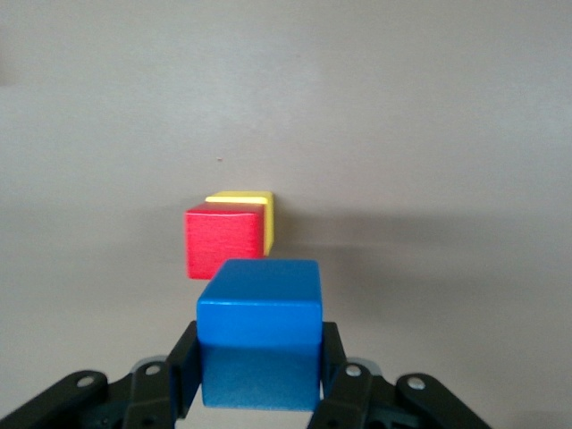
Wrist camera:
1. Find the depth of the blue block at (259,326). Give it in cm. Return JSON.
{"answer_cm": 13.4}
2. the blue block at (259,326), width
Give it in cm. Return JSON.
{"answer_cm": 4.9}
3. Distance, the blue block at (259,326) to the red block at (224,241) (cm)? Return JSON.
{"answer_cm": 11.0}
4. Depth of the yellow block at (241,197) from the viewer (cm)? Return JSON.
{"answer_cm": 28.6}
